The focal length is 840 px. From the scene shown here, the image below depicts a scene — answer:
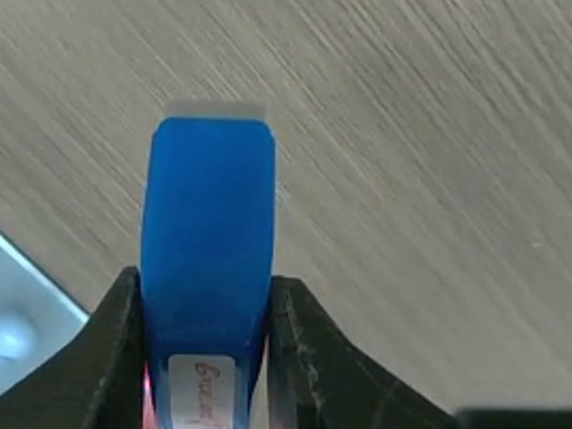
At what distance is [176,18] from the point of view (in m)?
0.270

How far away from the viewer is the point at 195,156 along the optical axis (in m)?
0.135

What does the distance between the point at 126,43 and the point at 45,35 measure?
3.0 cm

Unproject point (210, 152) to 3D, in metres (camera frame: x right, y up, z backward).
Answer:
(-0.012, 0.010, -0.135)

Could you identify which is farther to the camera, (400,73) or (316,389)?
(400,73)

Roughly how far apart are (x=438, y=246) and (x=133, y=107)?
119mm

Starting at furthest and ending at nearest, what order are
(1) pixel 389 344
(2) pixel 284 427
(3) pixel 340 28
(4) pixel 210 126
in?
(1) pixel 389 344 > (3) pixel 340 28 > (4) pixel 210 126 > (2) pixel 284 427

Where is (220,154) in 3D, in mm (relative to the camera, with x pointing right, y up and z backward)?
(-11, 10, -135)

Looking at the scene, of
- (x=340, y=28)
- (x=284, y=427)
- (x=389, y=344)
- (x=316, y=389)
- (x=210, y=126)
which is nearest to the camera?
(x=316, y=389)

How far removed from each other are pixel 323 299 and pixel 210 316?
8.04 inches

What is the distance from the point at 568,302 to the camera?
30.2cm

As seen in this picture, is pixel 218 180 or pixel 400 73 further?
pixel 400 73

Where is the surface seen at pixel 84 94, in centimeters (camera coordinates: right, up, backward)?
(-7.3, 4.3, -29.7)

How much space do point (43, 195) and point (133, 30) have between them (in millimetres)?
89

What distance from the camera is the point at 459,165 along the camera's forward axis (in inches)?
11.00

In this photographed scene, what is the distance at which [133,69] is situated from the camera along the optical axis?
0.938 feet

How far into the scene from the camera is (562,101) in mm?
258

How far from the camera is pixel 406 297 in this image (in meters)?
0.318

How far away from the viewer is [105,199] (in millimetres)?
324

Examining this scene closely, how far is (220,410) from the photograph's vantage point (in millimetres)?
144

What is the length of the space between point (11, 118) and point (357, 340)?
16.0cm

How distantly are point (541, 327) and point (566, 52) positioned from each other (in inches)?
4.28

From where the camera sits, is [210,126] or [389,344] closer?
[210,126]
